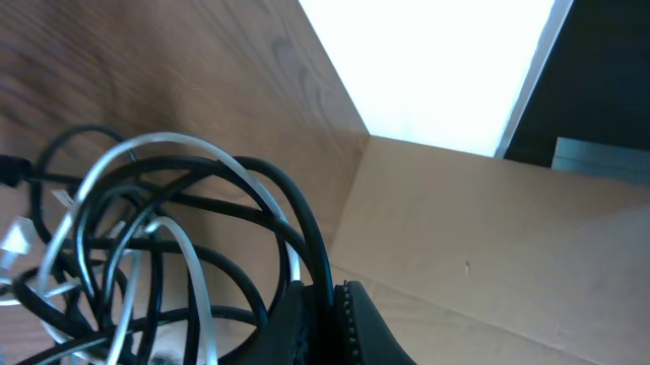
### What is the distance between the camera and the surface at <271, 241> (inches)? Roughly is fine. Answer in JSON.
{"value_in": 26}

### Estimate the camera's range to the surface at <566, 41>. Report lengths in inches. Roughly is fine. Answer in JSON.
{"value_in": 20}

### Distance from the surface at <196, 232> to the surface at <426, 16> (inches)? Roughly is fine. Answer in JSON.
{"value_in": 18}

